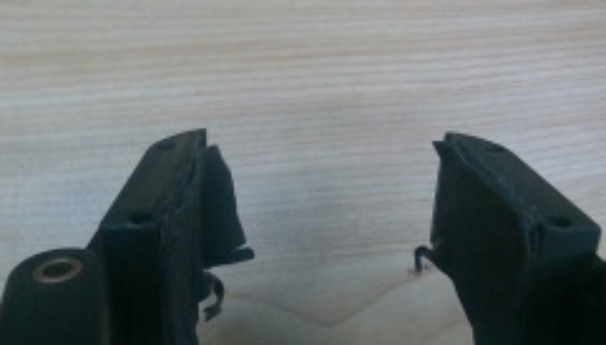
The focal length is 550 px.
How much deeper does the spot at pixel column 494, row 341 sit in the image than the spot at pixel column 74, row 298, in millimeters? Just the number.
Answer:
22
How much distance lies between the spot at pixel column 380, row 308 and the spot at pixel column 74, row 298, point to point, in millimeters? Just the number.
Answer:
86
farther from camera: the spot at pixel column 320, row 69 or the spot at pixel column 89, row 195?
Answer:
spot at pixel column 320, row 69
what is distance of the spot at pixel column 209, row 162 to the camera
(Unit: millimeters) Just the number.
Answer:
105
